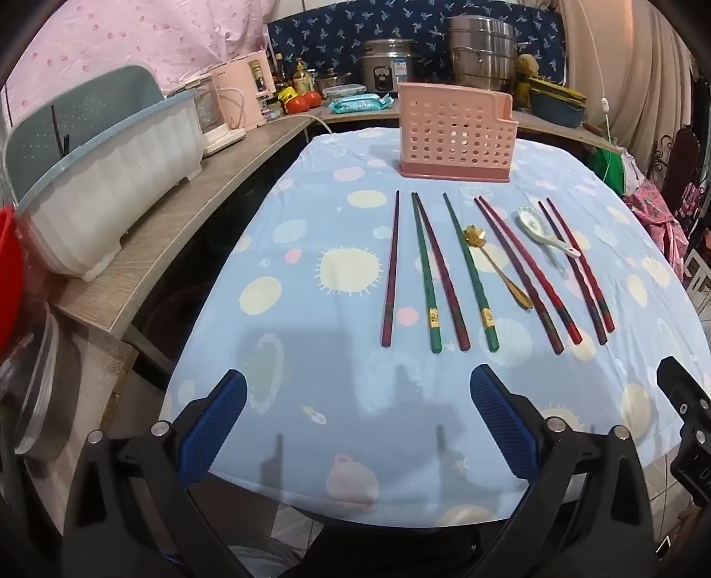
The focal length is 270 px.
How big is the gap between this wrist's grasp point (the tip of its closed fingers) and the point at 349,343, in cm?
8.7

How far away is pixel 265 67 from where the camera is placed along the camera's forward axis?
0.567 meters

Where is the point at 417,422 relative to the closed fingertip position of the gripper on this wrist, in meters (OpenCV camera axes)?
(0.042, 0.056, 0.037)

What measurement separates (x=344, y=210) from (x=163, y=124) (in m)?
0.356

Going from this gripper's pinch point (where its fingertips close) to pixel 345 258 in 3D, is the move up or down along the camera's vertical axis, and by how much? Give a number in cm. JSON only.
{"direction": "up", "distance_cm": 6.7}

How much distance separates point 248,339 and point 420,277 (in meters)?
0.170

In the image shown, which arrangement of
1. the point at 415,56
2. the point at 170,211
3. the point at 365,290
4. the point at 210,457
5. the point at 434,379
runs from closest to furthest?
the point at 210,457 → the point at 434,379 → the point at 365,290 → the point at 170,211 → the point at 415,56

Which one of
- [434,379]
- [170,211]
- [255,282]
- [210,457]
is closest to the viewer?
[210,457]

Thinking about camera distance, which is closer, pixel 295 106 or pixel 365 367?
pixel 365 367

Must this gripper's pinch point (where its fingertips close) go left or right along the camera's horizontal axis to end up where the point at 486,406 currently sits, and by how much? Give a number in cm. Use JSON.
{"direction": "right", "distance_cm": 5.3}

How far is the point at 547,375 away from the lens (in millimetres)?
171

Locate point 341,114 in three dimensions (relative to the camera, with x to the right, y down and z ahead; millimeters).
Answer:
(-48, -549, 735)

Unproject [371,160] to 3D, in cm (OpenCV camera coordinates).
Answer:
(2.7, -22.9, 45.1)

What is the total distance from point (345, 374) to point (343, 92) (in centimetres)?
95.1

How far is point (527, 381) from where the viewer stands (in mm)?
172

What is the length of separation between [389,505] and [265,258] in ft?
0.889

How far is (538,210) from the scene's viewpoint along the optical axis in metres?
0.314

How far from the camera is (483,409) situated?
9.7 centimetres

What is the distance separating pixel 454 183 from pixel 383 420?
343 millimetres

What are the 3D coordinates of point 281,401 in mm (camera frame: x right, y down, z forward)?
(-56, 85, 188)

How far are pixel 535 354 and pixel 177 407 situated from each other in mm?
312

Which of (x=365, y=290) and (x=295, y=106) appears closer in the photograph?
(x=365, y=290)

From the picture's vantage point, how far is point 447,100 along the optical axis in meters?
0.294

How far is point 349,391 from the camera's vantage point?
0.189m

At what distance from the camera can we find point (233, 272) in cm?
29.4

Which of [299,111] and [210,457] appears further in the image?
[299,111]

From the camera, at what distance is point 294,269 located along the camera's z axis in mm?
282
